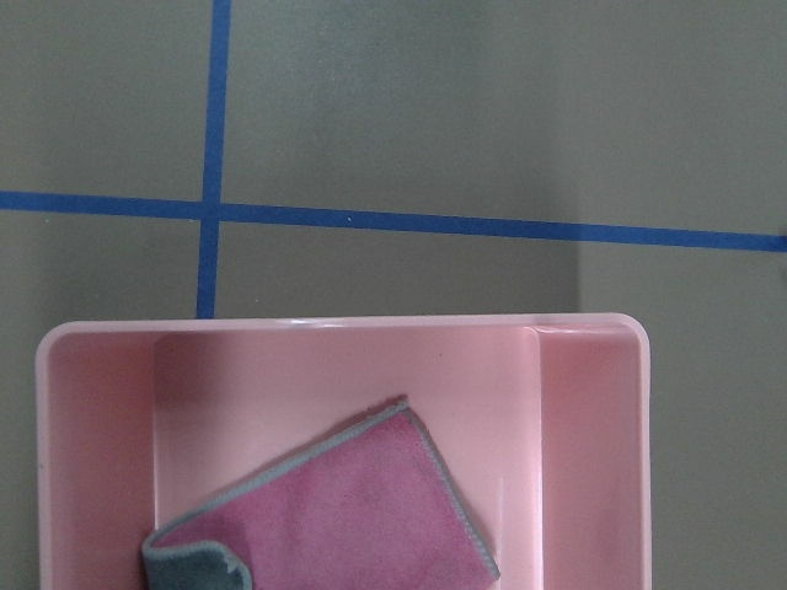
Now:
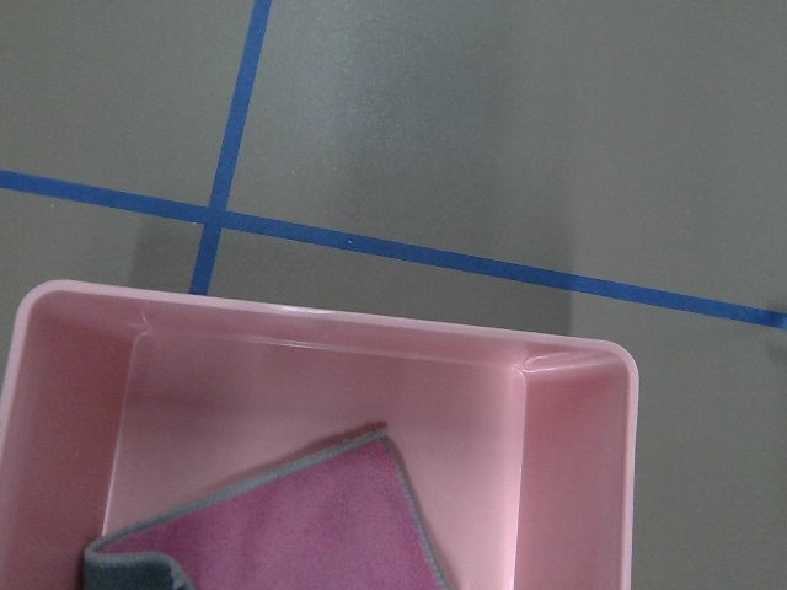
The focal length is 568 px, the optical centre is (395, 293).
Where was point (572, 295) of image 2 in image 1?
[579, 245]
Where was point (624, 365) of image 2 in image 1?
[634, 335]
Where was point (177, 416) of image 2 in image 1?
[206, 412]
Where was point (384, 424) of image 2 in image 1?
[404, 397]
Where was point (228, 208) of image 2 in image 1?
[222, 200]
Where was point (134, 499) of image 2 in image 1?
[178, 493]
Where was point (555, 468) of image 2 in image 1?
[574, 425]
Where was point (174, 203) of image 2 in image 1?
[166, 202]
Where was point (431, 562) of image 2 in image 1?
[463, 517]
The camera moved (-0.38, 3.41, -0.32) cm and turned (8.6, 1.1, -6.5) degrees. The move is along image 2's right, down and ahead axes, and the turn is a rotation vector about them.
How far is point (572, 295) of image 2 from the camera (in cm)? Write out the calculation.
Match in image 1: (579, 245)
Lens distortion: small
Corrected for the turn = (579, 245) rotated by (-8.6, -1.1, 6.5) degrees = (567, 351)
Parallax in y = 351 - 295 = 56 px
Pixels from centre = 351 - 293 = 58 px
Depth = (focal length * move down - pixels from centre * move ahead) / parallax = (568 * 3.41 - 58 * (-0.32)) / 56 = (1936.88 - (-18.56)) / 56 = 1955.44 / 56 = 34.9 cm
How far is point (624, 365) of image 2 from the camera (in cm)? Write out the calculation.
Match in image 1: (634, 335)
Lens distortion: small
Corrected for the turn = (634, 335) rotated by (-8.6, -1.1, 6.5) degrees = (616, 448)
Parallax in y = 448 - 365 = 83 px
Pixels from centre = 448 - 293 = 155 px
Depth = (focal length * move down - pixels from centre * move ahead) / parallax = (568 * 3.41 - 155 * (-0.32)) / 83 = (1936.88 - (-49.6)) / 83 = 1986.48 / 83 = 23.9 cm
